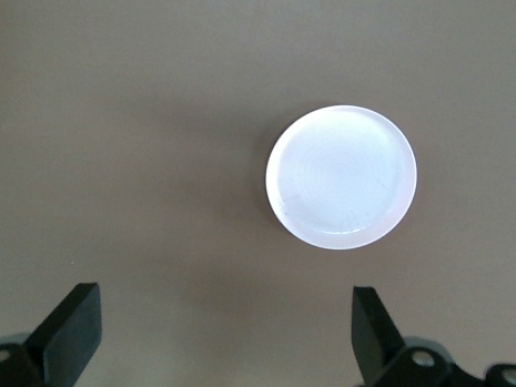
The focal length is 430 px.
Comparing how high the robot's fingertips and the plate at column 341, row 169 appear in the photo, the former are lower.
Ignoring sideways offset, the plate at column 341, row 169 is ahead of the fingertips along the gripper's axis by 377 mm.
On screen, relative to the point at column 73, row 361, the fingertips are higher.
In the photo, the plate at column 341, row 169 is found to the right of the gripper.
